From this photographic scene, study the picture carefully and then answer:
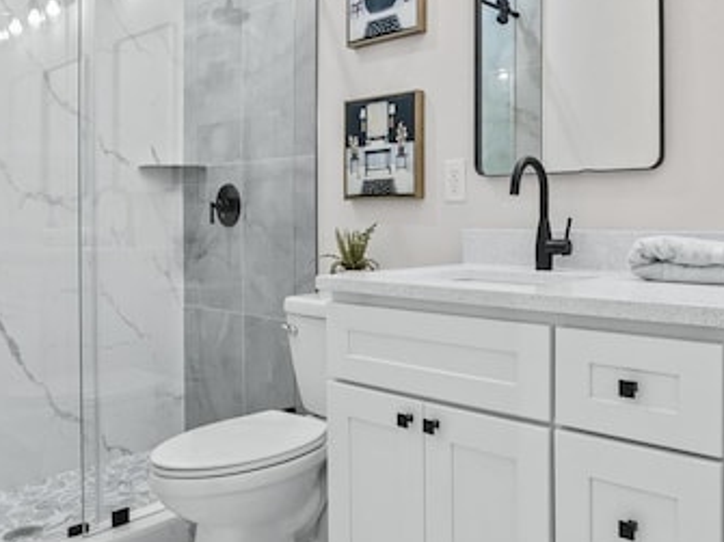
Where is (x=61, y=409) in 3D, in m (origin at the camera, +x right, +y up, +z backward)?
(-0.88, -0.41, -2.33)

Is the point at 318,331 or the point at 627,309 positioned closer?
the point at 627,309

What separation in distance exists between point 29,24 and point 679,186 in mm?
1926

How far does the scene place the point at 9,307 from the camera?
2353mm

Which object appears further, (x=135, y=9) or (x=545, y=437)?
(x=135, y=9)

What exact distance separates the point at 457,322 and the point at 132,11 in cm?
165

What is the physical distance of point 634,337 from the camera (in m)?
1.06

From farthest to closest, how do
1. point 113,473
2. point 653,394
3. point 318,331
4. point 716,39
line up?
point 113,473
point 318,331
point 716,39
point 653,394

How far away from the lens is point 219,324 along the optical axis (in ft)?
8.49

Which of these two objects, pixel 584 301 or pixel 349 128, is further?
pixel 349 128

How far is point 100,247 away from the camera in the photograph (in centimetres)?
235

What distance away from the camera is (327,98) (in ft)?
7.64

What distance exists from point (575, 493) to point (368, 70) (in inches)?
57.9

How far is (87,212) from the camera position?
2.30 m

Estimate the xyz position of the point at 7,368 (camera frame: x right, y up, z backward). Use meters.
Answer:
(-1.05, -0.29, -2.36)

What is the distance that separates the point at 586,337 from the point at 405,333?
405mm

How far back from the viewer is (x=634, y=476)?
1060mm

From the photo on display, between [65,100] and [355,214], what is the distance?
91cm

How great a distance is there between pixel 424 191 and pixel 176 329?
3.60 feet

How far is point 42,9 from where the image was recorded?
7.41 ft

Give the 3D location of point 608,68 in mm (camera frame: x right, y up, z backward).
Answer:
(582, 481, -1590)

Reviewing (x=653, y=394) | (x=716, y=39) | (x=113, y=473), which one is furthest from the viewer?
(x=113, y=473)

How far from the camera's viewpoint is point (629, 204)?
1.58 meters
